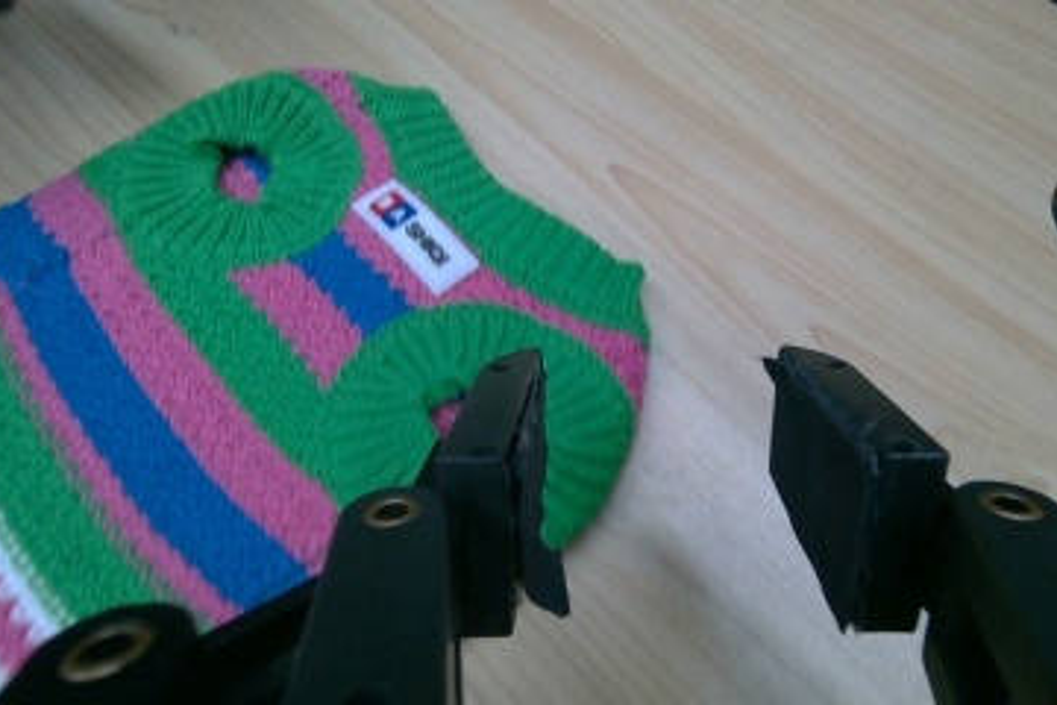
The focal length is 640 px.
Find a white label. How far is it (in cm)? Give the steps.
Location: (406, 224)
Opposite edges: (398, 251), (436, 215)
Apparent size = sqrt((436 - 398)**2 + (251 - 215)**2) = 52 px
Physical size ~ 1.4 cm
Distance from the camera = focal length * physical size / apparent size = 640 * 1.4 / 52 = 17.2 cm
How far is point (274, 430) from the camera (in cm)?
14.1
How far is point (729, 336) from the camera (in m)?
0.168
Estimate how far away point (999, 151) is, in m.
0.204
